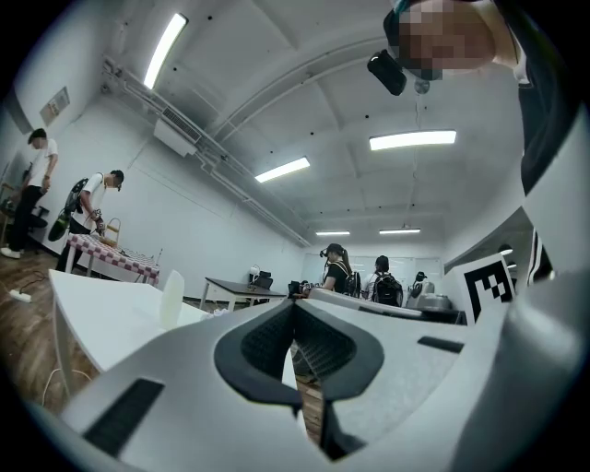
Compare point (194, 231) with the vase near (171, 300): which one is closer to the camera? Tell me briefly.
The vase near (171, 300) is the nearer one.

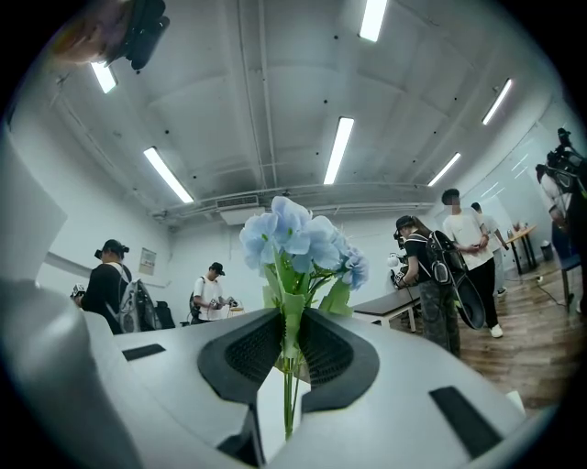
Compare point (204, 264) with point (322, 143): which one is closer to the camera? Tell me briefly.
Point (322, 143) is the nearer one.

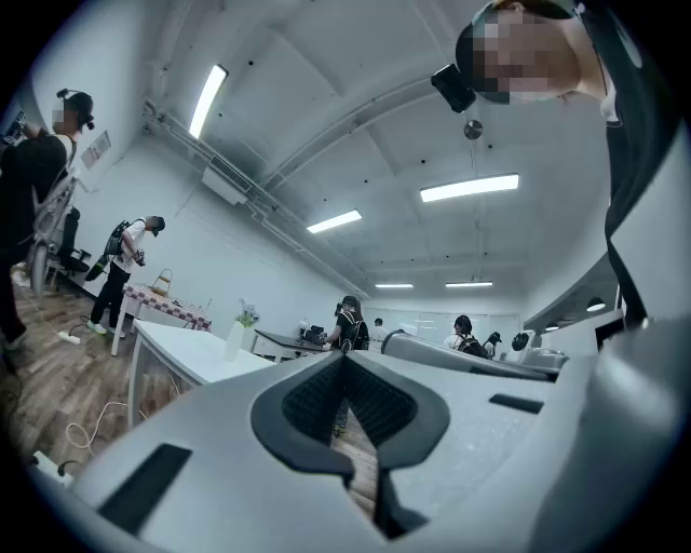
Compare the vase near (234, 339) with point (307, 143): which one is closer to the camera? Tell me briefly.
The vase near (234, 339) is the nearer one.

